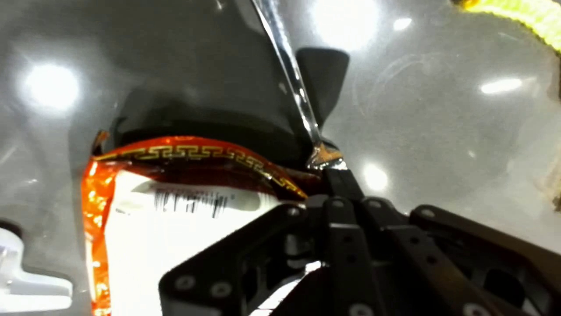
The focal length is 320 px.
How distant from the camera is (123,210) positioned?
154 millimetres

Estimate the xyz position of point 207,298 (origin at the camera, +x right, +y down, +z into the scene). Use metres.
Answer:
(-0.019, 0.036, 0.083)

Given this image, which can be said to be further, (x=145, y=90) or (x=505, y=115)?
(x=505, y=115)

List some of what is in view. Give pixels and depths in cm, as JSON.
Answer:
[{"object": "fork", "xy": [295, 79], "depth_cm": 16.4}, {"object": "desk", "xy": [167, 79], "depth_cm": 15.6}]

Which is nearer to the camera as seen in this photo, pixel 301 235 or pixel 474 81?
pixel 301 235

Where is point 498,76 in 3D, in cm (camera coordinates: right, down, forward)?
(12.2, -4.7, 18.1)

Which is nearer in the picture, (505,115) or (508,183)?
(505,115)

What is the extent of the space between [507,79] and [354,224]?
5.70 inches

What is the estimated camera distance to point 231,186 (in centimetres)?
15.5

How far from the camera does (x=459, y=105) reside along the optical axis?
189mm

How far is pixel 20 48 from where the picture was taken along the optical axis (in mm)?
140

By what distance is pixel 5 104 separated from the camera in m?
0.153

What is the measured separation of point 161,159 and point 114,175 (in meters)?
0.023

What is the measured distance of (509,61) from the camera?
177 millimetres

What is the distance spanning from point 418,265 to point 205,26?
0.416 ft

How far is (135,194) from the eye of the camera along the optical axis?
5.98 inches

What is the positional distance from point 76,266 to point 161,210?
123 mm

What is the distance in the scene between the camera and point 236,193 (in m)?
0.153
